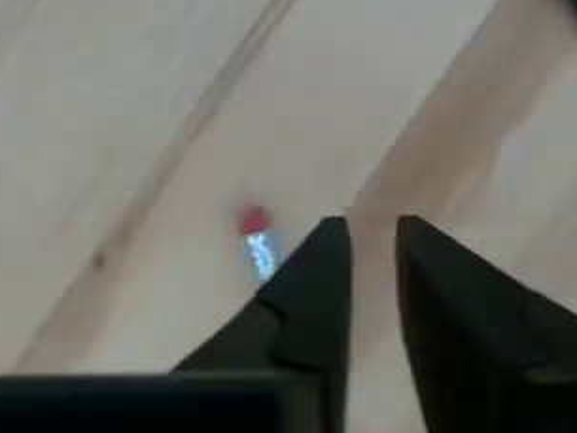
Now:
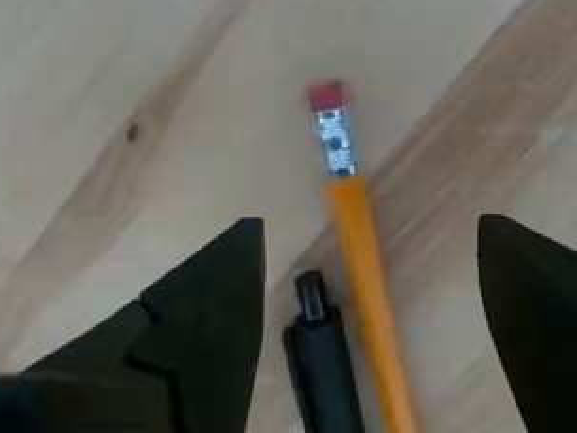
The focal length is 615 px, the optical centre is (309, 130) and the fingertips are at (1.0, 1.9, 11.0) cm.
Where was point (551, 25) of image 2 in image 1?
[425, 148]
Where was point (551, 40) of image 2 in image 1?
[426, 160]
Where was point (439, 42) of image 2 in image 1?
[338, 172]
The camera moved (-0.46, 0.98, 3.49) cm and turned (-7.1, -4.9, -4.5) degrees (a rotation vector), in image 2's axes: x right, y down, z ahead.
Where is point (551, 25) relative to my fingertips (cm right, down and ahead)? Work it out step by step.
Match in image 1: (425, 148)
Lens distortion: small
Corrected for the turn = (425, 148) rotated by (7.1, 4.9, 4.5) degrees = (482, 83)
Shift in x = 482 − 551 = -69 px
Pixels from centre = 482 − 309 = 173 px
Depth = (focal length × move right − pixels from centre × move ahead) ÷ shift = (615 × (-0.46) − 173 × 3.49) ÷ (-69) = (-282.9 − 603.77) ÷ (-69) = -886.67 ÷ (-69) = 12.9 cm
Right of the camera = (x − centre x) × depth ÷ focal length = (551 − 309) × 12.9 ÷ 615 = 5.1 cm
Down from the camera = (y − centre y) × depth ÷ focal length = (25 − 130) × 12.9 ÷ 615 = -2.2 cm
From the fingertips = (right, down, depth) − fingertips = (5.1, -2.2, 12.9) − (1.0, 1.9, 11.0) = (4.1, -4.1, 1.9) cm
Between the fingers? no
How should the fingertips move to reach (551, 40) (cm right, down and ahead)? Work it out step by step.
Match in image 1: (426, 160)
Lens distortion: small
Corrected for the turn = (426, 160) rotated by (7.1, 4.9, 4.5) degrees = (482, 95)
Shift in x = 482 − 551 = -69 px
Pixels from centre = 482 − 309 = 173 px
Depth = (focal length × move right − pixels from centre × move ahead) ÷ shift = (615 × (-0.46) − 173 × 3.49) ÷ (-69) = (-282.9 − 603.77) ÷ (-69) = -886.67 ÷ (-69) = 12.9 cm
Right of the camera = (x − centre x) × depth ÷ focal length = (551 − 309) × 12.9 ÷ 615 = 5.1 cm
Down from the camera = (y − centre y) × depth ÷ focal length = (40 − 130) × 12.9 ÷ 615 = -1.9 cm
From the fingertips = (right, down, depth) − fingertips = (5.1, -1.9, 12.9) − (1.0, 1.9, 11.0) = (4.1, -3.8, 1.9) cm
Between the fingers? no
